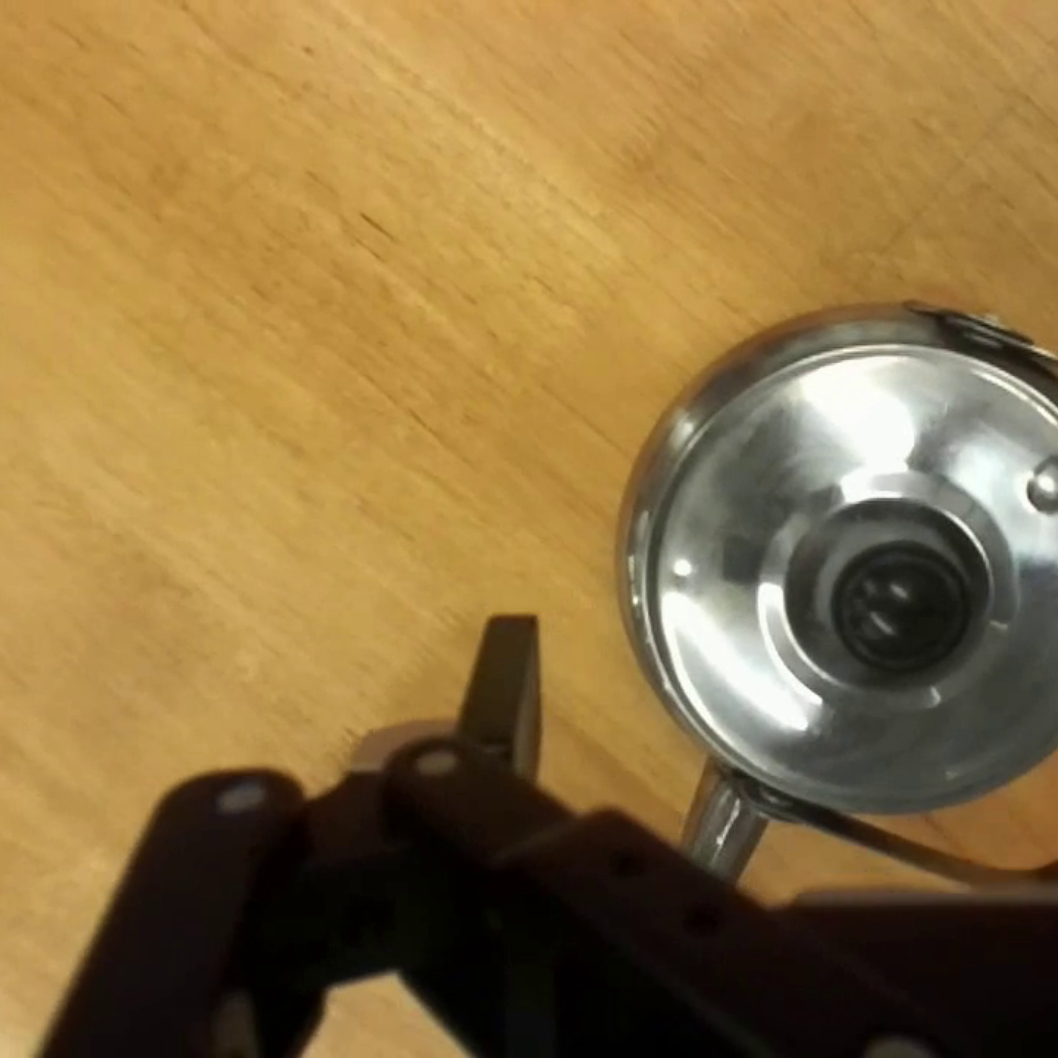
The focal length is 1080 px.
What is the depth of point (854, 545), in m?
0.216
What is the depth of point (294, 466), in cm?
30.0
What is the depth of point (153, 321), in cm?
29.8
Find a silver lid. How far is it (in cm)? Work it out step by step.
Location: (876, 534)
Endpoints: (776, 788), (976, 350)
Span in the image = sqrt((976 - 776)^2 + (788 - 350)^2) = 482 px
Real span: about 10.1 cm
Depth = focal length * real span / span in the image = 1080 * 10.1 / 482 = 22.6 cm
